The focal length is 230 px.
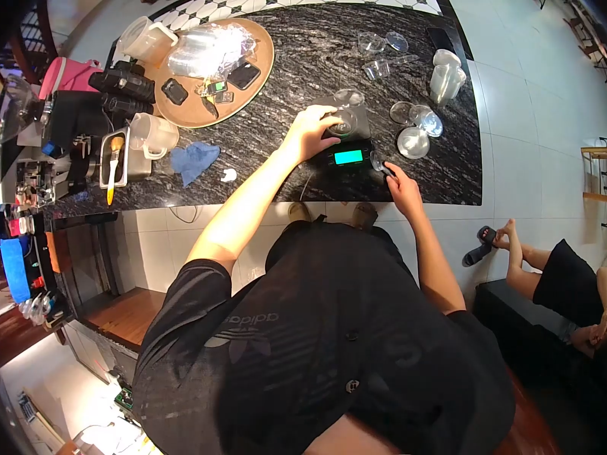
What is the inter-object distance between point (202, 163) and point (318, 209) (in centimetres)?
93.5

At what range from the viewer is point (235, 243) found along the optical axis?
1.150ft

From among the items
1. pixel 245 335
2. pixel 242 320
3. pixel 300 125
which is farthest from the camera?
pixel 300 125

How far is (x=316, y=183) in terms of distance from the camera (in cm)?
58.7

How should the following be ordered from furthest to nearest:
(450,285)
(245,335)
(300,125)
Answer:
1. (300,125)
2. (450,285)
3. (245,335)

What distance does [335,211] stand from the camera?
1.396 metres

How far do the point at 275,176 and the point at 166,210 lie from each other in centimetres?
161.1

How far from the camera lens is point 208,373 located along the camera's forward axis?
15.2 centimetres

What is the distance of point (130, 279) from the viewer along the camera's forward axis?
6.150 ft

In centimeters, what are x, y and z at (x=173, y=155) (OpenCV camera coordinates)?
(-40.3, -22.3, 61.3)

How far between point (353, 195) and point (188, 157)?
459 mm

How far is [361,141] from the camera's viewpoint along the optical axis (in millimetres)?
533

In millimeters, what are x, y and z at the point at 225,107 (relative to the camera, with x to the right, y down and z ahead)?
(-222, -338, 566)

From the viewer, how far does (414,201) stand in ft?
1.502

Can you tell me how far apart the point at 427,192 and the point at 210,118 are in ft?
2.067

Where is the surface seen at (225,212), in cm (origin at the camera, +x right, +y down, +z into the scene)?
(-12.4, -2.4, 35.5)

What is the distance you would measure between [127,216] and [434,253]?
2299mm

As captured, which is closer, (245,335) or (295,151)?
(245,335)

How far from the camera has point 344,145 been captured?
0.545 m

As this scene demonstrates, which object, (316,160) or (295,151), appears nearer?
(295,151)

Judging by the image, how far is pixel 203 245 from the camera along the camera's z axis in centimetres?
32.0

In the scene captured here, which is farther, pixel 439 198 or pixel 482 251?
pixel 482 251

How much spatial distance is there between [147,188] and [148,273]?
59.77 inches
